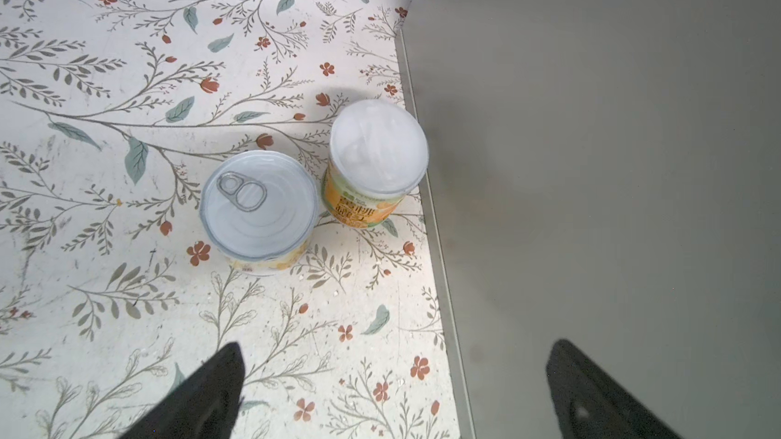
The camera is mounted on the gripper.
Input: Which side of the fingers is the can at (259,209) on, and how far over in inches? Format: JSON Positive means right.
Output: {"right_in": -3.6}
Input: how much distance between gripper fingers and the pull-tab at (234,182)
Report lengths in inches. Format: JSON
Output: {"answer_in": 6.7}
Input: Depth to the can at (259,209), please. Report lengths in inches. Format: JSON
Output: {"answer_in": 8.3}
